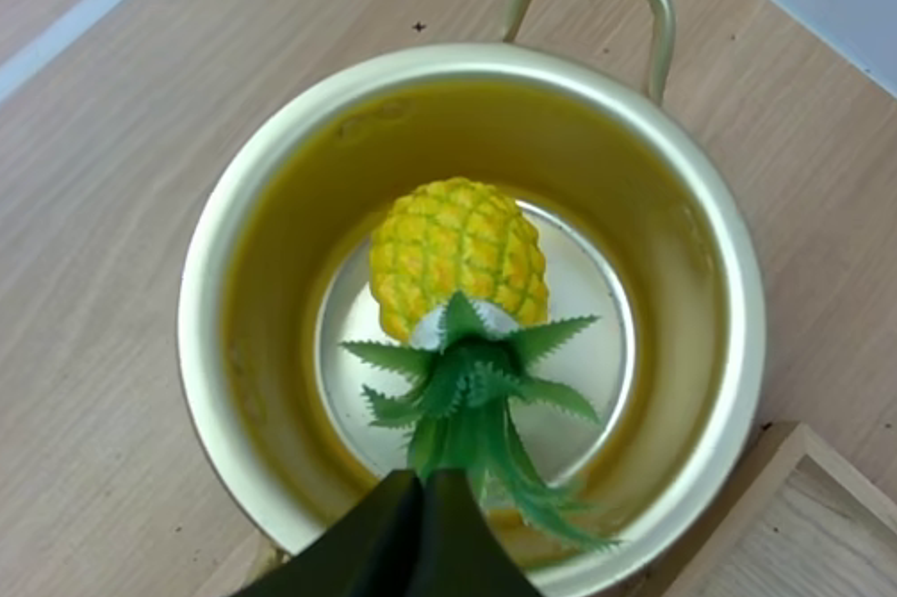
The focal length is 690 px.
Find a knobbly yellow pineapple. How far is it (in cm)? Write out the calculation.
Position in the image: (459, 255)
Endpoints: (369, 267), (539, 245)
Size in the image = sqrt((539 - 369)^2 + (267 - 245)^2) = 171 px
Actual size: about 5.5 cm
Depth = focal length * actual size / size in the image = 690 * 5.5 / 171 = 22.2 cm
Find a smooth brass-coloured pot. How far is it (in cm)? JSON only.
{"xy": [204, 346], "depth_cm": 18.6}
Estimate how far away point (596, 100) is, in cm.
20.5
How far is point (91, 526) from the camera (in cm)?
24.2
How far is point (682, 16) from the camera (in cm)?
29.6
